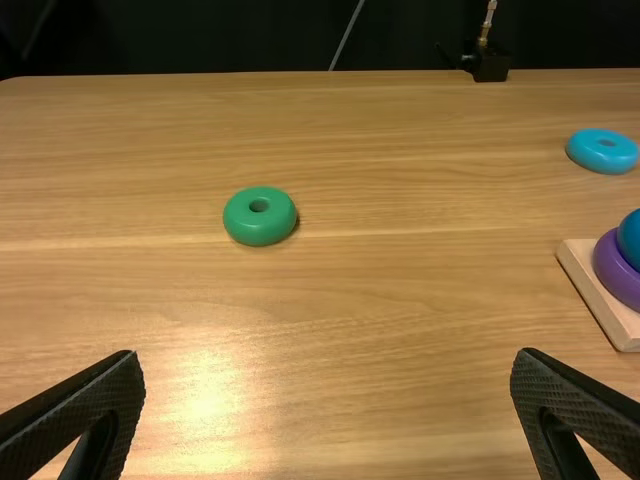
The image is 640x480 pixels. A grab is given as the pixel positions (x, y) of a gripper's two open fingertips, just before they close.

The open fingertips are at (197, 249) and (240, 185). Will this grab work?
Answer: No

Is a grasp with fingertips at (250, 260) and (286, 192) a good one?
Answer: Yes

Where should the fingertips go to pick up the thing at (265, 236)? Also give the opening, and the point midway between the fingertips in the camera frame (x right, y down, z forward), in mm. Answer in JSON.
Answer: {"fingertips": [[211, 227], [308, 215]], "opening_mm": 78, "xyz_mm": [-50, -13, 316]}

